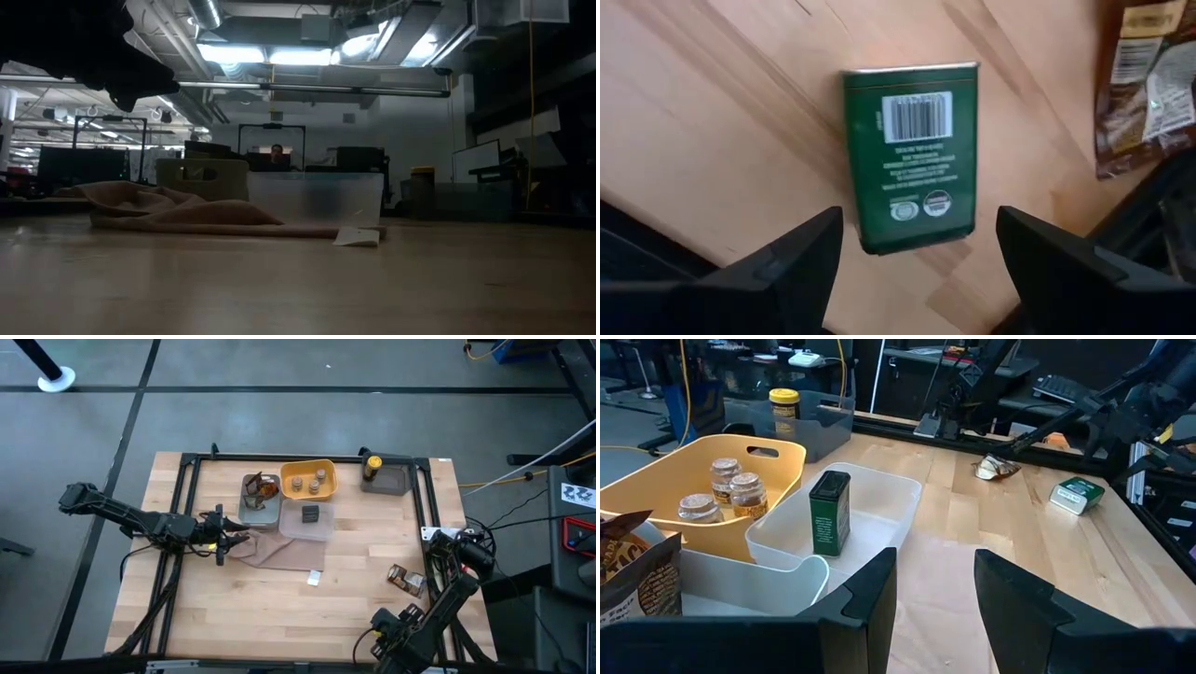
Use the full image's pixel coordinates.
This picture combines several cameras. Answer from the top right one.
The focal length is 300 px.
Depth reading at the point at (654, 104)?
about 129 millimeters
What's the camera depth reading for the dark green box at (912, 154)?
about 126 millimeters
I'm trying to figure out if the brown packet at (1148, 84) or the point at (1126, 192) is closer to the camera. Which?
the brown packet at (1148, 84)
